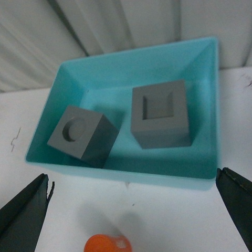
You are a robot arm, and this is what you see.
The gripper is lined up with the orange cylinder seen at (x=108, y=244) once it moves 0.3 inches left and 8.1 inches down.
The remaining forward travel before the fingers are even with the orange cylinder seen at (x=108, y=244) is 3.5 inches.
